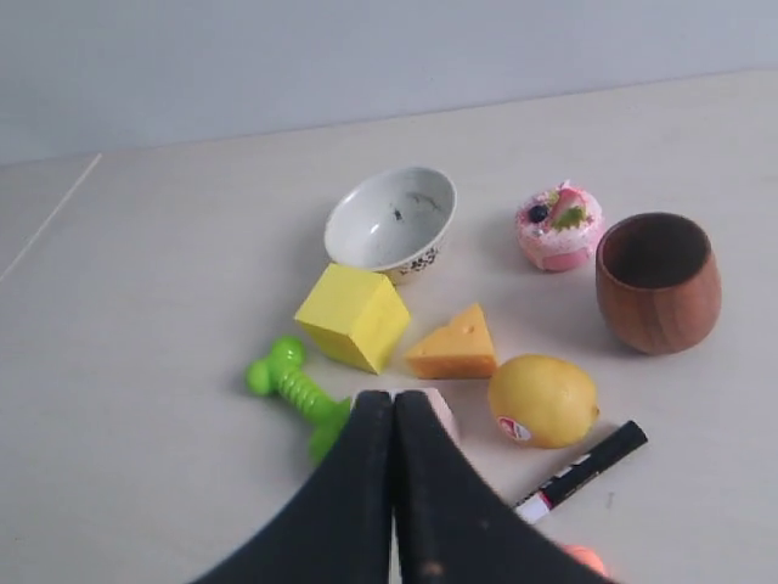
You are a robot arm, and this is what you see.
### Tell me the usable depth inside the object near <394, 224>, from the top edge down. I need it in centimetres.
4.2 cm

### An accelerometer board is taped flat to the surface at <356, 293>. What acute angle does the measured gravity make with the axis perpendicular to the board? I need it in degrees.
0°

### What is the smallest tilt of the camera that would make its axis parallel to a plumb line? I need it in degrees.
44°

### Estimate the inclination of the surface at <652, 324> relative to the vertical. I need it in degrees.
5°

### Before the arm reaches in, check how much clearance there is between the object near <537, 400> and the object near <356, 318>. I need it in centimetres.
11.3 cm

